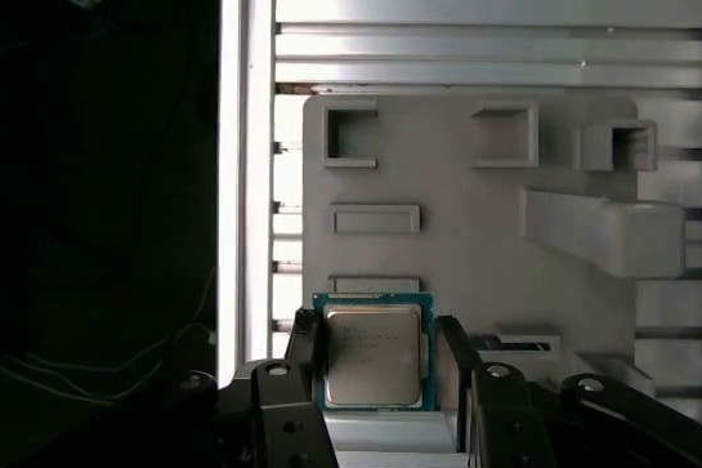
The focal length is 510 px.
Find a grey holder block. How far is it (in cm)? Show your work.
Position in the image: (631, 240)
Edge pixels: (599, 267), (606, 198)
Size in pixels = sqrt((606 - 599)**2 + (267 - 198)**2) = 69 px
Physical size ~ 2.8 cm
Depth = focal length * physical size / size in pixels = 510 * 2.8 / 69 = 20.7 cm
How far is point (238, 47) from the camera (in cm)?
34.1
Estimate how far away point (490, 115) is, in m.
0.32
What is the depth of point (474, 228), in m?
0.33
